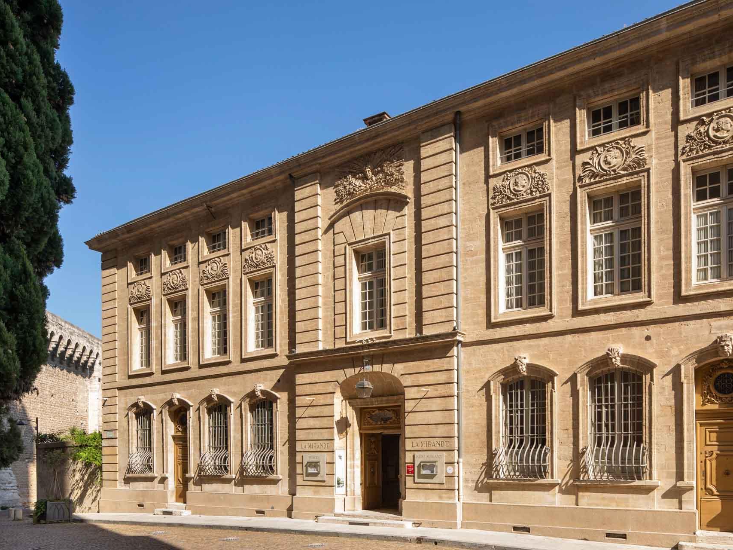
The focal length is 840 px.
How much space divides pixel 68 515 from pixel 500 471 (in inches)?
573

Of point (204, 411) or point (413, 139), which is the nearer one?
point (413, 139)

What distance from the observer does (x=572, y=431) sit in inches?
687

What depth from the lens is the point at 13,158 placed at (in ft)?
43.3

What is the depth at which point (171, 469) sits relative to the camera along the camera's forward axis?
2751 cm

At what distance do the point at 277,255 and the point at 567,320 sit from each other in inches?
385

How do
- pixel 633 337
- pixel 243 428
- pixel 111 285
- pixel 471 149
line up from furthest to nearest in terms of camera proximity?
1. pixel 111 285
2. pixel 243 428
3. pixel 471 149
4. pixel 633 337

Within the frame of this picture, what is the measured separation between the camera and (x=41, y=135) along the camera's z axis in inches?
564

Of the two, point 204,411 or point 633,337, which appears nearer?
point 633,337

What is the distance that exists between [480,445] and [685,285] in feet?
19.2

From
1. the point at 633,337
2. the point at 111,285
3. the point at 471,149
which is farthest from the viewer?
the point at 111,285

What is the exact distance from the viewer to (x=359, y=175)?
72.9 ft

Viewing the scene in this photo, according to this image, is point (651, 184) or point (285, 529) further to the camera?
point (285, 529)

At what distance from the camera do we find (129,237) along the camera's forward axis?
98.5 ft

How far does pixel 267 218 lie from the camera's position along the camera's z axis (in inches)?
998

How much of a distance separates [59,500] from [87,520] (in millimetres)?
1252

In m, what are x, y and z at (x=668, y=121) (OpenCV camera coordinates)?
(5.97, -3.03, 16.63)

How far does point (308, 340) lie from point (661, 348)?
994 cm

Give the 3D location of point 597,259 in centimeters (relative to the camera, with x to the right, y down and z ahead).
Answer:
(486, -33, 1773)

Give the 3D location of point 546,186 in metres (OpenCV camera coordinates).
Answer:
(3.93, -1.94, 18.38)

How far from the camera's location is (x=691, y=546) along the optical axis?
1480 centimetres

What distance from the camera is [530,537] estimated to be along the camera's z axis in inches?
671

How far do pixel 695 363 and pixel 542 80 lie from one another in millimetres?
6824
